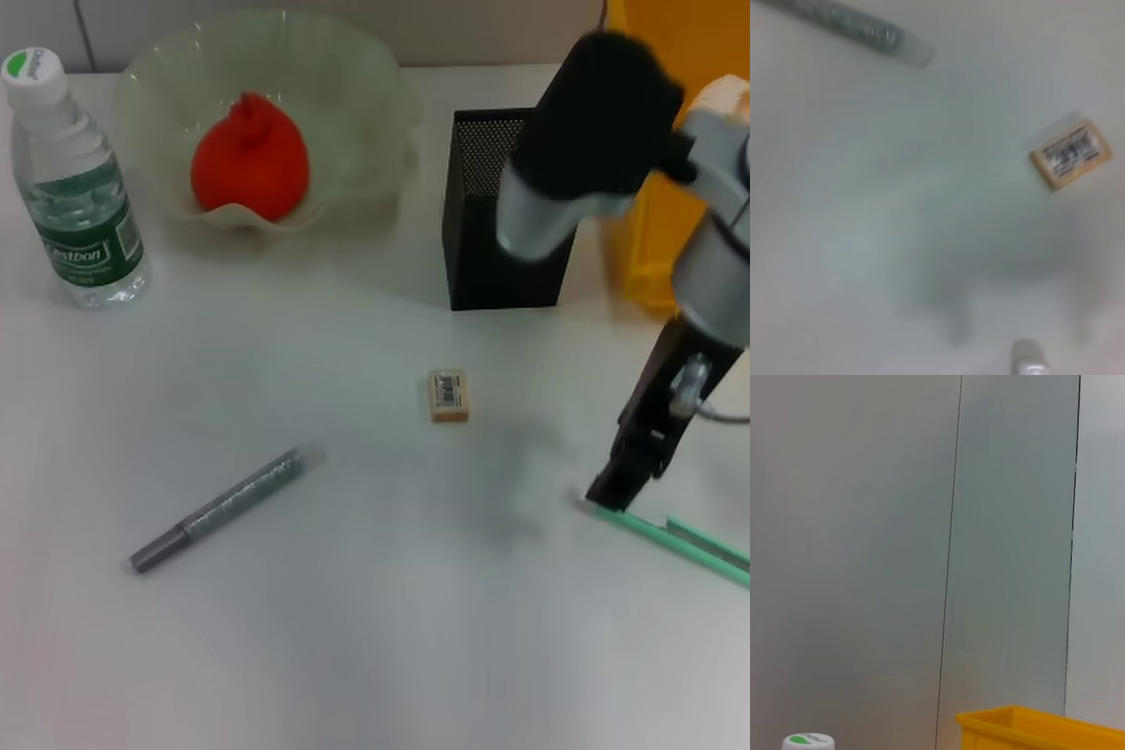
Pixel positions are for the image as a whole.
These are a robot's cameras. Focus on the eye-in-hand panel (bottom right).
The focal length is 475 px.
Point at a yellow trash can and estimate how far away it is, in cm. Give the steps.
Location: (1041, 729)
Endpoints: (960, 727), (1108, 727)
Size in pixels = 1108 - 960 = 148 px
Physical size ~ 19.7 cm
Distance = focal length * physical size / size in pixels = 475 * 19.7 / 148 = 63.2 cm
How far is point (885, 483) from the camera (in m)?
0.628
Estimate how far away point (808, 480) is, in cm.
54.2
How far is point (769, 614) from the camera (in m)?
0.507
